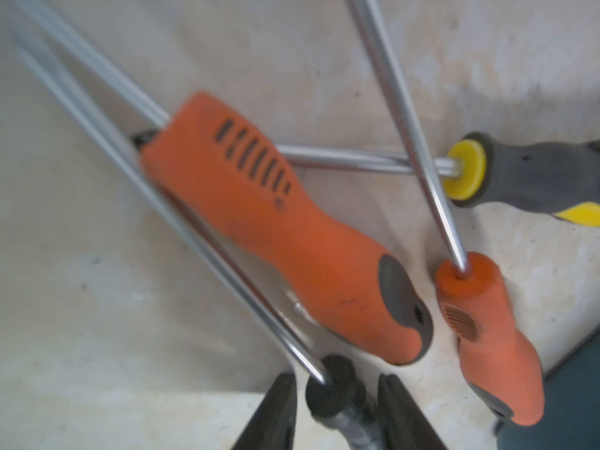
Laterally, the large orange-handled screwdriver near (499, 357) lies away from the gripper tips by 5.9 centimeters to the right.
Seen from the wrist camera, the large orange-handled screwdriver near (499, 357) sits off the gripper axis vertically, at 1.4 centimeters up.
